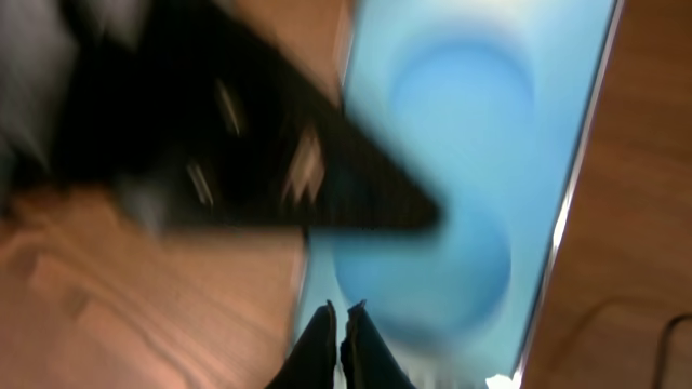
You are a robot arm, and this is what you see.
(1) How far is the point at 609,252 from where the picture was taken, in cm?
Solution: The depth is 30.7 centimeters.
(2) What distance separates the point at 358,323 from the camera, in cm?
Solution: Depth: 7.9 centimeters.
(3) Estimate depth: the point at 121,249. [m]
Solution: About 0.472 meters.
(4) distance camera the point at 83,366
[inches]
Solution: Its depth is about 17.7 inches.
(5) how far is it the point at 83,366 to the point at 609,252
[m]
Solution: It's about 0.613 meters.
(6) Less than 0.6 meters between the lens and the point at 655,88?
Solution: yep
